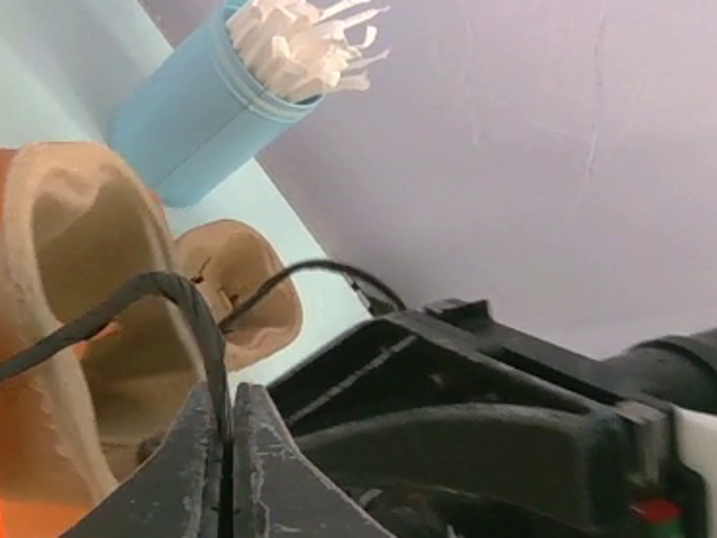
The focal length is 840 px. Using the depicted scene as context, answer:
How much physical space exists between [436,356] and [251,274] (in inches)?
17.47

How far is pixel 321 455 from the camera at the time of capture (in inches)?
7.72

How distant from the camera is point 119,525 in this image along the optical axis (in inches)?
3.19

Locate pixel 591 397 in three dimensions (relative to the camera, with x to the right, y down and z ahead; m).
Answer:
(0.049, 0.028, 0.189)

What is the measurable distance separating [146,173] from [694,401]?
1.790ft

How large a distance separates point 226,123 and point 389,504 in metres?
0.43

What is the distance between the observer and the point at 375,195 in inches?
34.01

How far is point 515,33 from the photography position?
74.4 centimetres

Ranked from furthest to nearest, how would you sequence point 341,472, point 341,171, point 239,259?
point 341,171 → point 239,259 → point 341,472

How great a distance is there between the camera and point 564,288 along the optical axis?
0.83 meters

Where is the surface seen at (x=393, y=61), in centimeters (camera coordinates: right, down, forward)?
(2.9, -19.2, 79.4)

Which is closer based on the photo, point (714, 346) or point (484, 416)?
point (484, 416)

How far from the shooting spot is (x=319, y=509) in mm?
88

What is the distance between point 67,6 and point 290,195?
30.3 centimetres

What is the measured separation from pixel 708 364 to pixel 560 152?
22.91 inches

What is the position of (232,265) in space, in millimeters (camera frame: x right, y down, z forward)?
(-99, -3, 640)

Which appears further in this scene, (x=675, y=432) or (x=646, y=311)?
(x=646, y=311)

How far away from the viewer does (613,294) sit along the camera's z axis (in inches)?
32.11

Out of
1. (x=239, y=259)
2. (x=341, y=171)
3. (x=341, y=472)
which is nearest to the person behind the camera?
(x=341, y=472)

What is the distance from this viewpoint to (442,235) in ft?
2.81

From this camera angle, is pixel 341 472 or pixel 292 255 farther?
pixel 292 255

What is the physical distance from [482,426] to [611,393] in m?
0.03

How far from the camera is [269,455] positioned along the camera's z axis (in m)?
0.10
